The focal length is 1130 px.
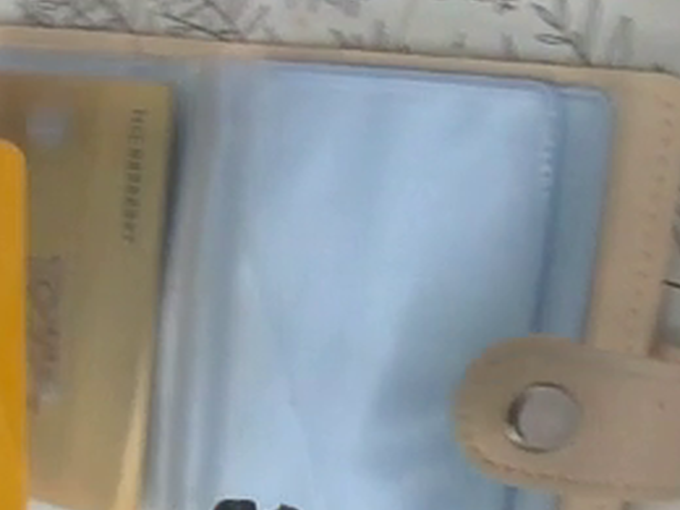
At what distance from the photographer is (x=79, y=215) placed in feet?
0.731

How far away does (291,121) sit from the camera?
203 millimetres

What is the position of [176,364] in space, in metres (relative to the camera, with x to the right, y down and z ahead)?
(-0.032, 0.022, 0.221)

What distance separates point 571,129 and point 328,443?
7.1 centimetres

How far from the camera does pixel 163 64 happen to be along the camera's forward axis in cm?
21.8

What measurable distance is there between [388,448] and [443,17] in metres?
0.075

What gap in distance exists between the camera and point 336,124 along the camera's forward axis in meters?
0.199

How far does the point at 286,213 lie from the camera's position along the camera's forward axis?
20.7 cm

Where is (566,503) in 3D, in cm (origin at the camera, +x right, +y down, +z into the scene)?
(3.8, 4.2, 19.1)

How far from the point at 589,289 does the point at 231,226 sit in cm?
6.8

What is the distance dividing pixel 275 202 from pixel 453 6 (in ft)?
0.149

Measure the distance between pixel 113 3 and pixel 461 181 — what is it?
8.3 cm

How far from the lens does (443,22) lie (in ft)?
0.650

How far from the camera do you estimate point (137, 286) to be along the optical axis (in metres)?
0.221

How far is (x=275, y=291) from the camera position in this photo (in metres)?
0.210

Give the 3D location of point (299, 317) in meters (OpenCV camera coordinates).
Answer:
(-0.008, 0.012, 0.209)

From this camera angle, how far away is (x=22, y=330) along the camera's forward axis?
0.575 feet
